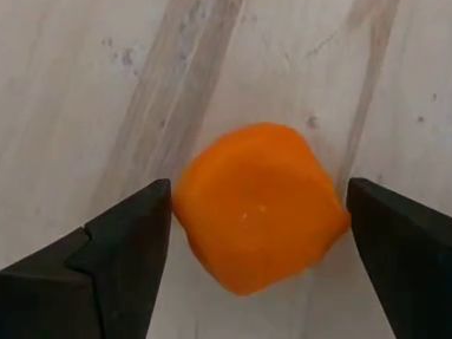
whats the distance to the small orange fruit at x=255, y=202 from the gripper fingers About 2.4 centimetres
